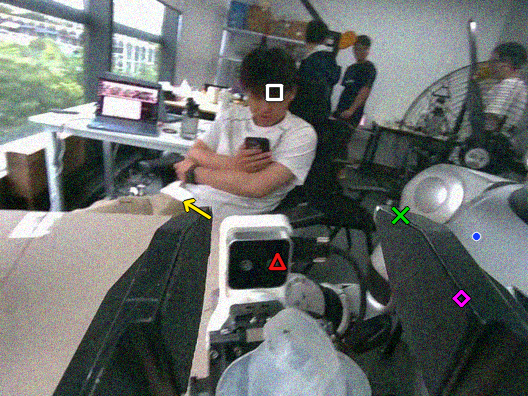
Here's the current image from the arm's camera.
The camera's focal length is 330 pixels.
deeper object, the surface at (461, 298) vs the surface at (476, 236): surface at (476, 236)
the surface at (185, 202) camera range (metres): 1.13
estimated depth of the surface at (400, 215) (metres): 0.09
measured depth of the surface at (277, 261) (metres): 0.23
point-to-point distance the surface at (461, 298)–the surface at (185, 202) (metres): 1.11
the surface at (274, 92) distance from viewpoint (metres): 1.09
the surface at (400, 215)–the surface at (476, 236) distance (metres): 0.21
